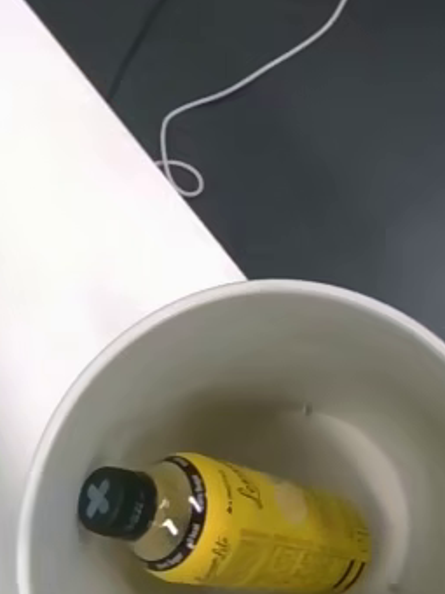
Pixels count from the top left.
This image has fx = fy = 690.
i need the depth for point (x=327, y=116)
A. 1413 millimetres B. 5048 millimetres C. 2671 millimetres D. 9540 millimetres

A.

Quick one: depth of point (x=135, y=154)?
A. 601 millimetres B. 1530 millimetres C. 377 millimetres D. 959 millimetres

A.

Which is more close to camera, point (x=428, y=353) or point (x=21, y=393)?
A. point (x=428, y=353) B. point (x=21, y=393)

A.

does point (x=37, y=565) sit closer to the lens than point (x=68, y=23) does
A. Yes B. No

A.

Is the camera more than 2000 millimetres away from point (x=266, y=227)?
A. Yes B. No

B.

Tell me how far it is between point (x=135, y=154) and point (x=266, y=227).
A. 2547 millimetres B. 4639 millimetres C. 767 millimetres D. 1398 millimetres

C.

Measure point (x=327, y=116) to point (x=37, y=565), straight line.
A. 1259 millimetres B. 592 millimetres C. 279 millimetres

A.

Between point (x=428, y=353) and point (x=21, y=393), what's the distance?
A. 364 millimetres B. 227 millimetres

A.

